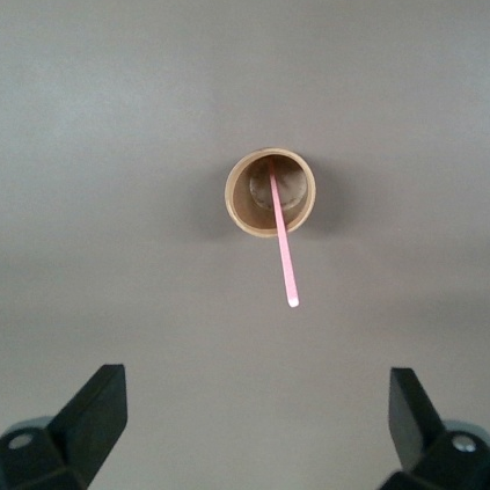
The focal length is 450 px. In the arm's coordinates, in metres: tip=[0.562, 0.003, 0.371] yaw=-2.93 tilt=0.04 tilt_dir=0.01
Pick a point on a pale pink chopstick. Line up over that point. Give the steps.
Pale pink chopstick: pixel (292, 293)
Spot straight below the gripper: (291, 230)
Error right in the picture ≈ 0.007 m
Error up in the picture ≈ -0.020 m
Picture right, in the arm's axes = (cos(yaw), sin(yaw)) = (cos(-2.93), sin(-2.93)) = (-0.978, -0.210)
Picture up, in the arm's axes = (-sin(yaw), cos(yaw)) = (0.210, -0.978)
Move = error right · picture right + error up · picture up = 0.007 · (-0.978, -0.210) + (-0.020) · (0.210, -0.978) = (-0.011, 0.018) m
Goal = tip + move = (0.562, 0.003) + (-0.011, 0.018) = (0.551, 0.021) m
Distance to move = √((-0.011)² + 0.018²) = 0.021 m
Lined up already (within 0.02 m)? 0.021 ≥ 0.02, so no
